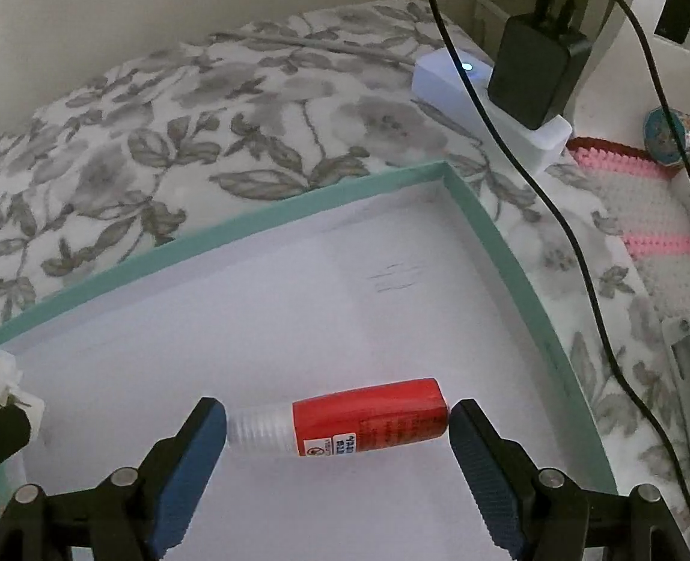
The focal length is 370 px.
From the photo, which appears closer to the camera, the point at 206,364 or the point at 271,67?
the point at 206,364

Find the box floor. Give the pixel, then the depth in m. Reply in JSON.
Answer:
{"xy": [327, 301], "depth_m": 0.169}

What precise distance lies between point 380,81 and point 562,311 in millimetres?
203

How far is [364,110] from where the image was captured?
0.765ft

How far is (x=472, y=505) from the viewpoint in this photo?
0.126 metres

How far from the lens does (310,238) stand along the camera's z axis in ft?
0.602

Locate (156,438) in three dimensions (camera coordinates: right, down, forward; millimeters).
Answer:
(-85, 71, 141)

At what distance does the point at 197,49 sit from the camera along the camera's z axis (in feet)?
0.972

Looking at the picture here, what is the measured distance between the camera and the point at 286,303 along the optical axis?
0.555 ft

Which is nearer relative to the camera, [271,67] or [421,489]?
[421,489]

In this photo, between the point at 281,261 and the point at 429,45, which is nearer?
the point at 281,261

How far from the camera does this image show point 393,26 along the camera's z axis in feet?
0.982

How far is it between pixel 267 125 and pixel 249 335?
0.145 metres

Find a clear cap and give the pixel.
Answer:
(263, 429)

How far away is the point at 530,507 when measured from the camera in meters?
0.059

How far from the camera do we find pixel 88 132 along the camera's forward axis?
0.820 ft

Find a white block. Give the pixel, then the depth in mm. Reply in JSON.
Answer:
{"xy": [440, 82], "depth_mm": 216}

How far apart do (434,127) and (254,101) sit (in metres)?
0.129

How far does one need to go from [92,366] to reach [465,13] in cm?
54.8

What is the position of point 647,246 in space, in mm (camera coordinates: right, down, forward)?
(214, -28, 198)
